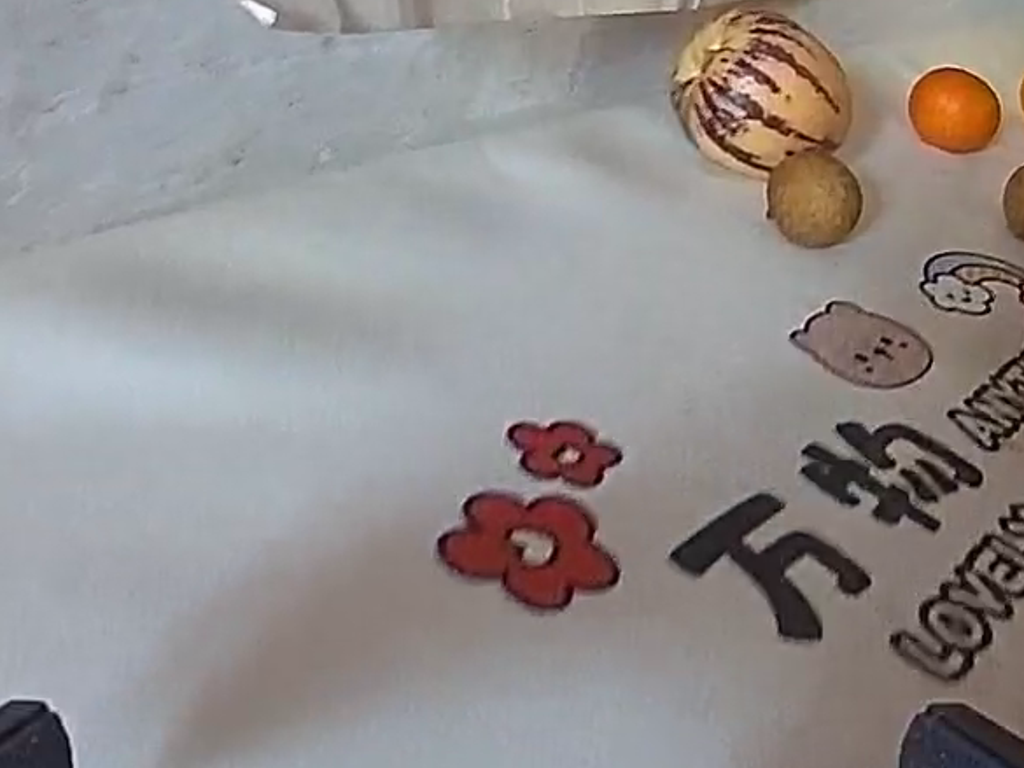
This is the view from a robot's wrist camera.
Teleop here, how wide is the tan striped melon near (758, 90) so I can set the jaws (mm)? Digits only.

49

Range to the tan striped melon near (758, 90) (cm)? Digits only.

35.5

